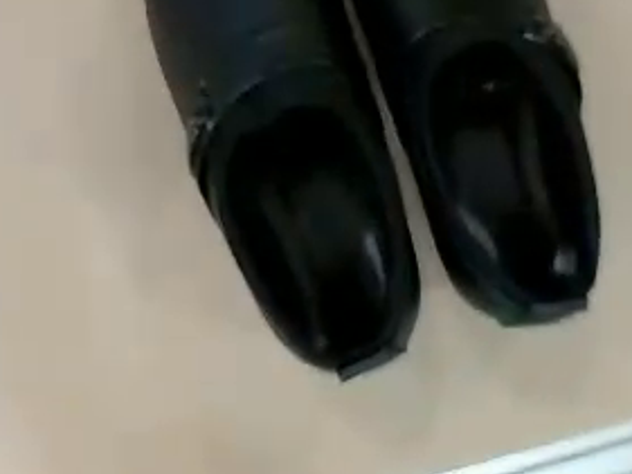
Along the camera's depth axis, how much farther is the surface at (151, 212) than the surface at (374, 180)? 3.8 in
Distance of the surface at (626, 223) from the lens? 15.5 in
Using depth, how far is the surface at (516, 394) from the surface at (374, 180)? 6.7 in
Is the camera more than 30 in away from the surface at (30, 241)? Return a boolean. false
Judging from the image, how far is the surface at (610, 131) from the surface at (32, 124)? 11.3 in
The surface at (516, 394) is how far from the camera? 16.1 in
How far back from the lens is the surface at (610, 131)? 15.3 in
